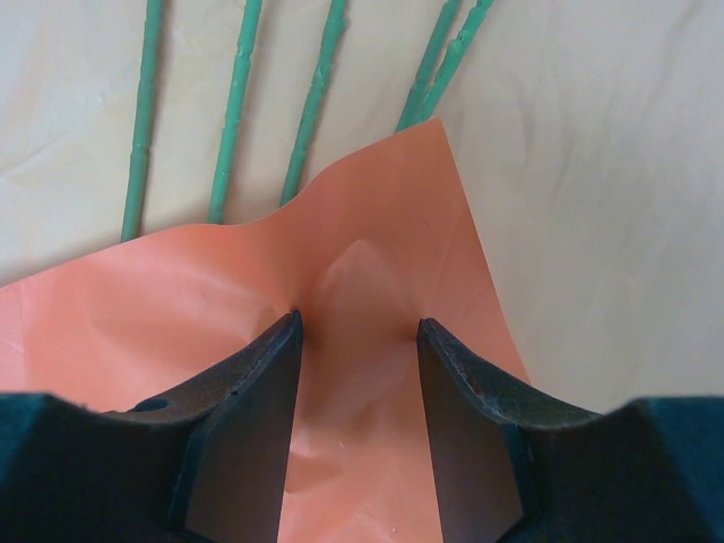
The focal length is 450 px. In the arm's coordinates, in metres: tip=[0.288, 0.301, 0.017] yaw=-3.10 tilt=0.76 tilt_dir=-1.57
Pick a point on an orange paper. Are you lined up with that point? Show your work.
Orange paper: at (376, 251)
Going straight down, the gripper lands at: (359, 326)
Error right in the picture ≈ 0.005 m
Error up in the picture ≈ 0.026 m
Picture right, in the arm's axes = (cos(yaw), sin(yaw)) = (cos(-3.10), sin(-3.10)) = (-0.999, -0.042)
Picture up, in the arm's axes = (-sin(yaw), cos(yaw)) = (0.042, -0.999)
Move = error right × picture right + error up × picture up = 0.005 × (-0.999, -0.042) + 0.026 × (0.042, -0.999) = (-0.004, -0.026) m
Target = tip + move = (0.288, 0.301) + (-0.004, -0.026) = (0.284, 0.275) m
Length of the move = √((-0.004)² + (-0.026)²) = 0.026 m
Lined up (within 0.02 m)? 0.026 ≥ 0.02, so no
